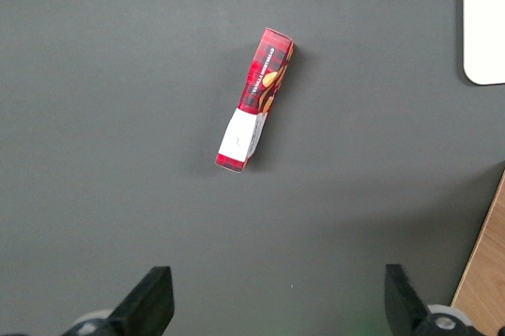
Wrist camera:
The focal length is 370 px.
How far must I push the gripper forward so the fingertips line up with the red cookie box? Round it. 39cm
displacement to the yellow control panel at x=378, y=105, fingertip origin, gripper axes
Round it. I can't see the yellow control panel here.
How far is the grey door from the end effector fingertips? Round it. I can't see the grey door here.
